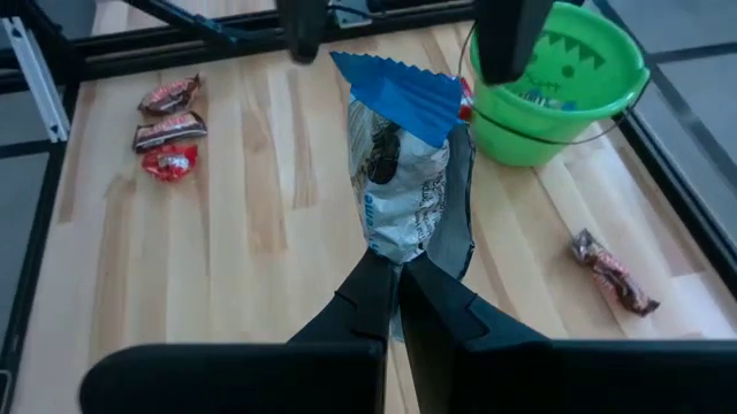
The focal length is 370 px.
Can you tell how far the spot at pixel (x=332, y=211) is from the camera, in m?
~0.443 metres
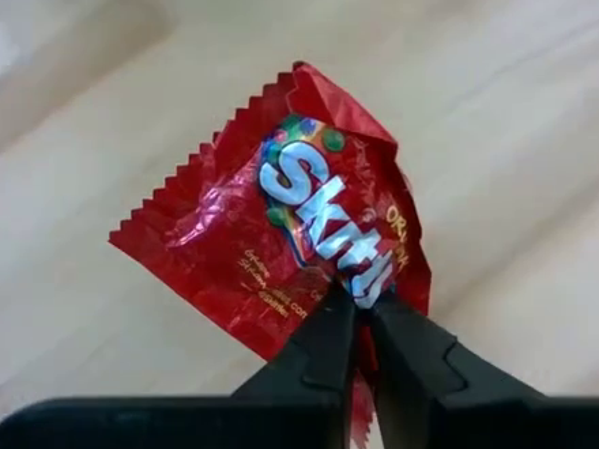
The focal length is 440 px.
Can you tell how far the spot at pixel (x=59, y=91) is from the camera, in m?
~0.159 metres
